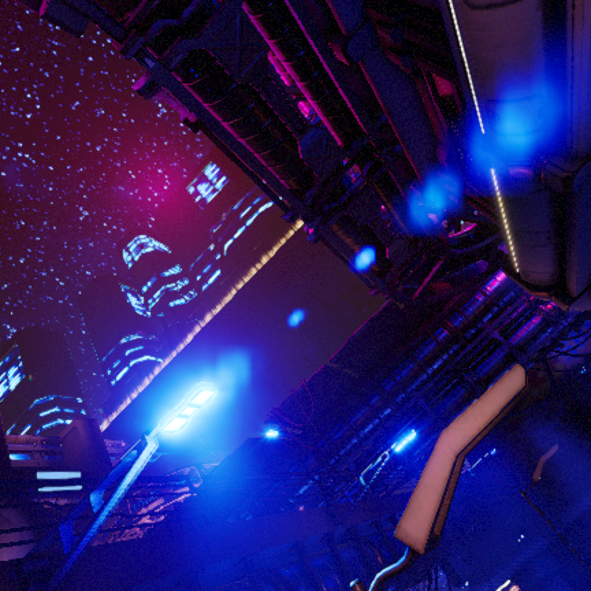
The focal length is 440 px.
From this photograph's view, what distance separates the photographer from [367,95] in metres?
9.31

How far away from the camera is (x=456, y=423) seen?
281cm

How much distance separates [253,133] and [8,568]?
735 centimetres

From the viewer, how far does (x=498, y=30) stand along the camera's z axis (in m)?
3.90

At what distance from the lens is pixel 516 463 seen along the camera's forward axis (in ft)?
97.2

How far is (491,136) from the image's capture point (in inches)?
211

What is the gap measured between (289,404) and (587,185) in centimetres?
1763

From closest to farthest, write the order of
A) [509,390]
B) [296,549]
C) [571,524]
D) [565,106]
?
1. [509,390]
2. [565,106]
3. [296,549]
4. [571,524]

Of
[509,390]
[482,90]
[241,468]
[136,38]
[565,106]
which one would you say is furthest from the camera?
[241,468]

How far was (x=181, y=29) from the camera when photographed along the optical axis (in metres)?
6.49

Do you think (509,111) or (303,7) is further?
(303,7)

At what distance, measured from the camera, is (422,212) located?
1185cm

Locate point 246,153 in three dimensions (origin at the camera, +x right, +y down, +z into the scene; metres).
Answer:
(-0.83, -2.52, 7.83)

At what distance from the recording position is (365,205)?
1049 centimetres

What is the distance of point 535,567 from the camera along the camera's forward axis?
87.7 ft

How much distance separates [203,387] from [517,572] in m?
31.7

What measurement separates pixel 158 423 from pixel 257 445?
58.9 feet

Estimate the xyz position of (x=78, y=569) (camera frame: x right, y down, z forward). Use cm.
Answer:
(-281, 360, 599)

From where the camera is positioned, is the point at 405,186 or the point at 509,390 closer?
the point at 509,390

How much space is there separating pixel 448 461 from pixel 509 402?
1.79 feet

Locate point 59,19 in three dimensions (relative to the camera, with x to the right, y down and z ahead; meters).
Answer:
(-2.75, -3.25, 5.36)

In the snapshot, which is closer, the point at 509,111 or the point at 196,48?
the point at 509,111

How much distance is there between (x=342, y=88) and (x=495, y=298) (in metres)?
17.3
